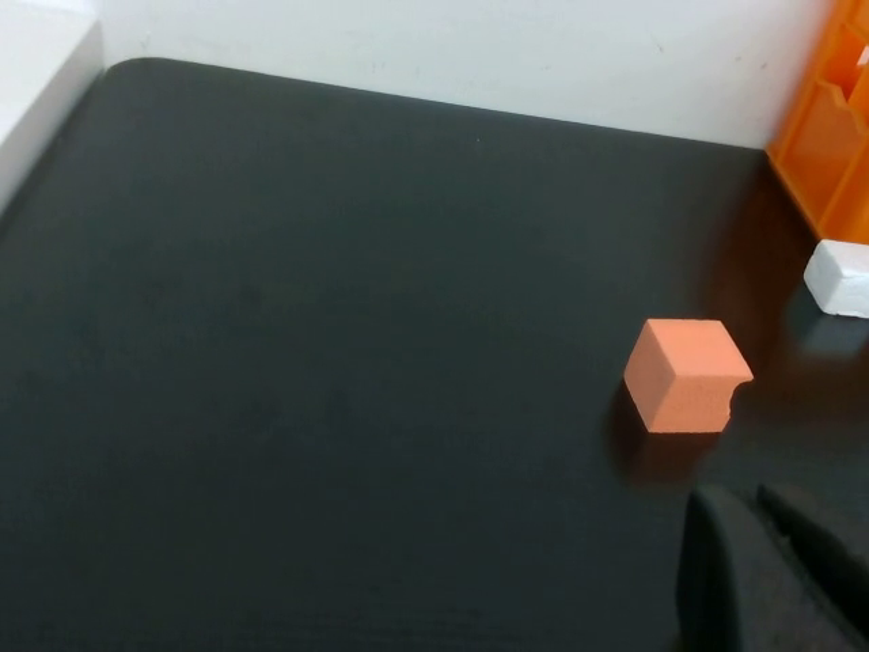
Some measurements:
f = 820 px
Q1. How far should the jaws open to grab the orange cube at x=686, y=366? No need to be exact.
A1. 6cm

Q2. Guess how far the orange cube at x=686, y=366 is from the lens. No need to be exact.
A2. 37cm

